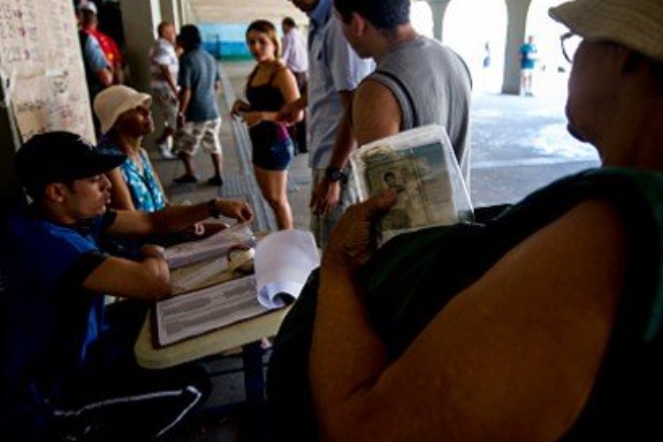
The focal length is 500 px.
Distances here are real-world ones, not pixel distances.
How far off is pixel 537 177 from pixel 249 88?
375 centimetres

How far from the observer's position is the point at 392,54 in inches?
70.5

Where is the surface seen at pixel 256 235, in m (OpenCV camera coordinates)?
(-0.31, 0.06, 2.14)

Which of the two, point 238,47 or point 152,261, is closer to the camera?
point 152,261

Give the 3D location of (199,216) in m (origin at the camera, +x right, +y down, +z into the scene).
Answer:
(-0.57, -0.02, 2.24)

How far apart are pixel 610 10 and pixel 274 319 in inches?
42.8

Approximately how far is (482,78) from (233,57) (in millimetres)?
17589

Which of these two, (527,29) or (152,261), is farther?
(527,29)

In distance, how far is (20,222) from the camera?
1551mm

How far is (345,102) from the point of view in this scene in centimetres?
239

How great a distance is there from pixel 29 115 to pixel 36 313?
85 centimetres

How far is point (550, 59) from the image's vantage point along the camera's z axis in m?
22.1

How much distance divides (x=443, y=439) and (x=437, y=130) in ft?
2.19

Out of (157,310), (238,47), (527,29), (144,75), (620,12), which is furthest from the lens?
(238,47)

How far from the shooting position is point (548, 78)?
61.9 ft

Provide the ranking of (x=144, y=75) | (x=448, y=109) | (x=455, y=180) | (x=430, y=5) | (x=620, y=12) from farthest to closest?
(x=430, y=5), (x=144, y=75), (x=448, y=109), (x=455, y=180), (x=620, y=12)

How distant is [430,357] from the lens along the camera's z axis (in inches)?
21.6

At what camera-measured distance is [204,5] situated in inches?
818

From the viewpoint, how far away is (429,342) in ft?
1.84

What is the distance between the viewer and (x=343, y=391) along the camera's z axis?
0.65 metres

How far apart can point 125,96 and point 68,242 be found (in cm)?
140

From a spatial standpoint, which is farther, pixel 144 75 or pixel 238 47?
pixel 238 47

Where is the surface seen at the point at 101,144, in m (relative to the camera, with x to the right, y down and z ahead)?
(-1.16, -0.39, 2.60)
